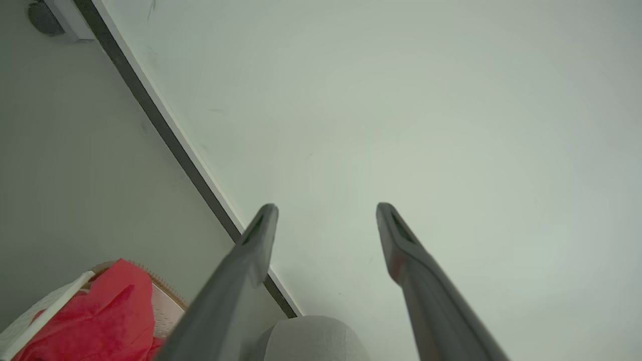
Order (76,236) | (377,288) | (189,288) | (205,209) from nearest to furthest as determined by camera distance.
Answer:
(76,236)
(189,288)
(205,209)
(377,288)

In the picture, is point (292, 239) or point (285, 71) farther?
point (292, 239)

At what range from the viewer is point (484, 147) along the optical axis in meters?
0.642

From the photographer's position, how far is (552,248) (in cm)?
76.2

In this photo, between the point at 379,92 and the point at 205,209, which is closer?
the point at 379,92

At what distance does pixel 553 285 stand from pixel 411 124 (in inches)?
31.45

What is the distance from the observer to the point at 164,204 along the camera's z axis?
62.4 centimetres

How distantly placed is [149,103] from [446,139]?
790 mm

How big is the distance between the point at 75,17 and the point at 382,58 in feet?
2.126

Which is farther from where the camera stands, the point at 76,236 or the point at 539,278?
the point at 539,278

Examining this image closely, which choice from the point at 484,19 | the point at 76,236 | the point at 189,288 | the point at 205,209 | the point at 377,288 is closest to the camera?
the point at 76,236

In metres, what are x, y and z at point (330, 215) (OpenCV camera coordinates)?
(0.029, 0.076, 0.765)

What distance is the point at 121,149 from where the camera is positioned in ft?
1.826

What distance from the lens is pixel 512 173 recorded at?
2.186 ft

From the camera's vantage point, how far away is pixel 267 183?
2.392 ft

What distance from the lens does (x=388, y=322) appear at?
964mm

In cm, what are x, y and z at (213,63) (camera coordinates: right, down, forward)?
(-26.4, -31.5, 59.3)

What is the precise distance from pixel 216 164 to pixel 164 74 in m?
0.258

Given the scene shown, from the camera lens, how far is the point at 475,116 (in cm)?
61.0

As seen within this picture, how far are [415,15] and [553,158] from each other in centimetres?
52.7

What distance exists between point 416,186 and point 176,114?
69.5 centimetres

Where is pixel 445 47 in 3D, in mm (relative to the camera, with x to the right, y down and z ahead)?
(283, -329, 548)

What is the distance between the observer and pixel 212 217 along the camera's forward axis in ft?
2.552
